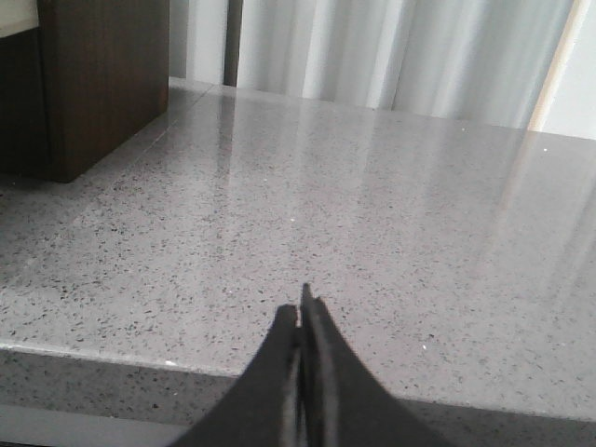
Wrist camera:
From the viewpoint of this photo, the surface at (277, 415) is 68 mm away.
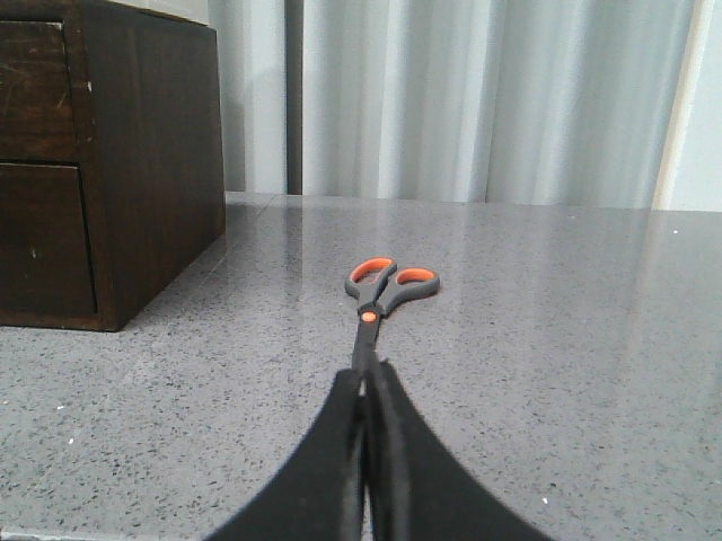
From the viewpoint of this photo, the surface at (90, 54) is 324 mm away.
